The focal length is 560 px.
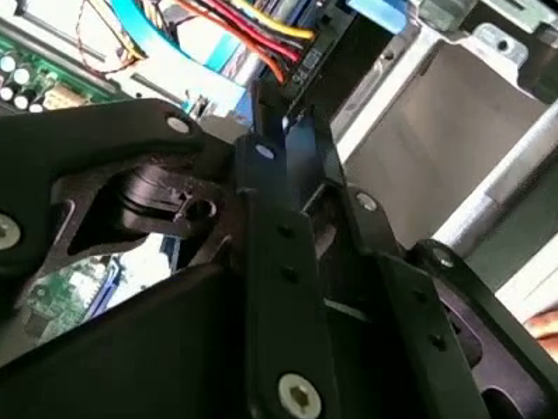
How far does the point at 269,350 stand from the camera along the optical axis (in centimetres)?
7.2

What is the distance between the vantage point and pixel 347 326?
95mm

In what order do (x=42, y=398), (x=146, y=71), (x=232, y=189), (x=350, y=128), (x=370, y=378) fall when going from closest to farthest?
(x=42, y=398)
(x=370, y=378)
(x=232, y=189)
(x=350, y=128)
(x=146, y=71)

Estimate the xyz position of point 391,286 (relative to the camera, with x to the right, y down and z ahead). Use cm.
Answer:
(1.9, 1.3, 9.8)

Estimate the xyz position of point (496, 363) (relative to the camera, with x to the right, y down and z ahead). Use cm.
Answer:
(4.0, 2.8, 10.8)

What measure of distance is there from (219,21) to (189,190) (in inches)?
2.59

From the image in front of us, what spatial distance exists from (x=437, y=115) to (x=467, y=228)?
0.334 feet

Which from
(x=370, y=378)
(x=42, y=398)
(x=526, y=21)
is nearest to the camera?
(x=42, y=398)

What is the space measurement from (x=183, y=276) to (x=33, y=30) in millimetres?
263

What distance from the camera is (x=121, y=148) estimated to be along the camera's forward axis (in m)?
0.096

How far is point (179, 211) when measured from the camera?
0.114m

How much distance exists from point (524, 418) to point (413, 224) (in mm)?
145

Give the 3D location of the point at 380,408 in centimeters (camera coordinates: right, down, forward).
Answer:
(1.4, 2.8, 8.2)

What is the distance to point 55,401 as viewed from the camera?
61mm

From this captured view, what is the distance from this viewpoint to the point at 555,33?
0.147 metres

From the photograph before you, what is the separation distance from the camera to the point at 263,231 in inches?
3.67

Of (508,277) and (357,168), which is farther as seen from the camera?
(357,168)

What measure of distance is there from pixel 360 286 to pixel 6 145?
6.6 centimetres

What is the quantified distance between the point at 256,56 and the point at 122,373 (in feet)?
0.385

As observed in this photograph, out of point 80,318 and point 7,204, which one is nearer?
point 7,204

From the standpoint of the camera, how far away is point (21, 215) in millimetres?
73

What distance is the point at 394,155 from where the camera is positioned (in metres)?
0.291

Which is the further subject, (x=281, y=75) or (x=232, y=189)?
(x=281, y=75)
